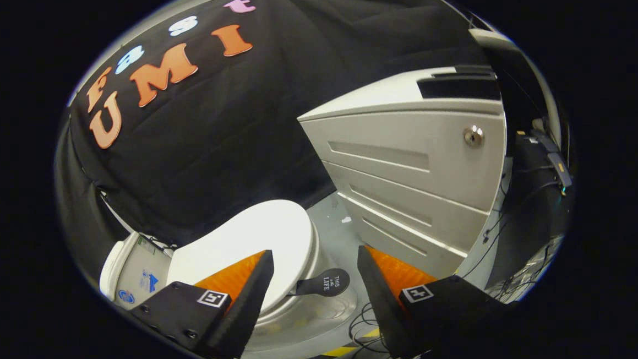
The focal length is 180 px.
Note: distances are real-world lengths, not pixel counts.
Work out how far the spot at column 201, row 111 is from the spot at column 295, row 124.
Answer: I'd say 56.0 cm.
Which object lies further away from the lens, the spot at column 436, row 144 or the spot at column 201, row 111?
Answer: The spot at column 201, row 111 is more distant.
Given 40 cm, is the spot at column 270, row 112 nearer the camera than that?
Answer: Nope
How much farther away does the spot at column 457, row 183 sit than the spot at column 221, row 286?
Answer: Depth difference is 10.2 cm.
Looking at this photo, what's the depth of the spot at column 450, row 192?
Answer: The spot at column 450, row 192 sits about 20.3 cm away.
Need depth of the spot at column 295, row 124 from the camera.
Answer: The depth is 102.2 cm.
